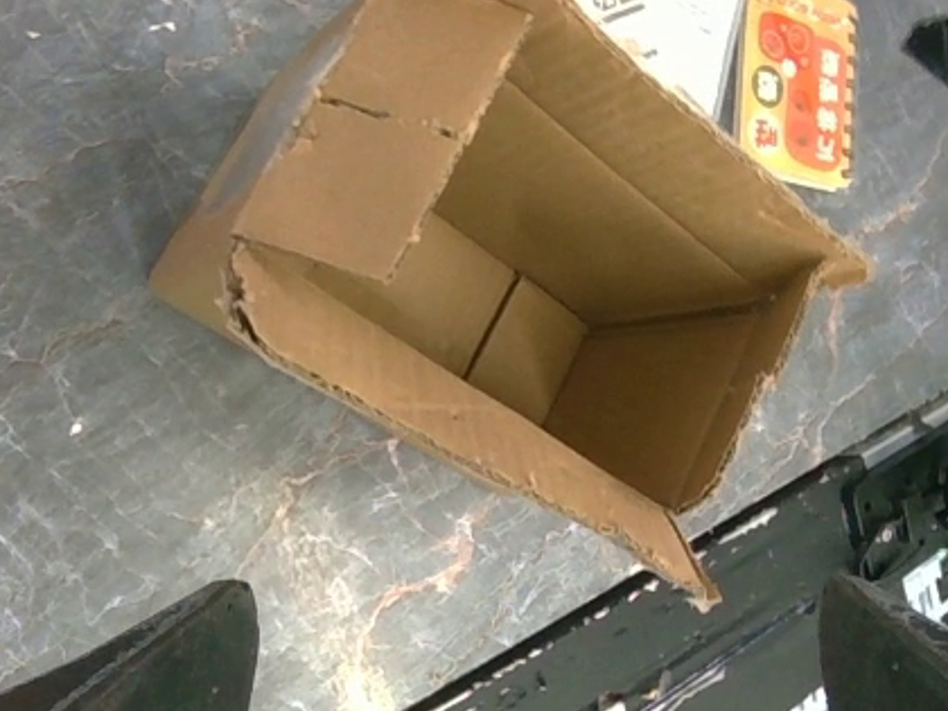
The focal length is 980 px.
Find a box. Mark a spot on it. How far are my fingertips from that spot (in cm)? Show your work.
Where the fingertips would meet: pixel (533, 594), depth ≈ 14.9 cm
Box: pixel (486, 238), depth ≈ 41.6 cm
Ahead = object depth − fingertip depth = 41.6 − 14.9 = 26.7 cm
Right of the fingertips ≈ -2.3 cm
Down from the fingertips ≈ -11.9 cm
Total distance = √(ahead² + right² + down²) = √(26.7² + (-2.3)² + (-11.9)²) = 29.3 cm
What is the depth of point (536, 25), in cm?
26.7
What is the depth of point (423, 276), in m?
0.412
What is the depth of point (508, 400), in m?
0.437
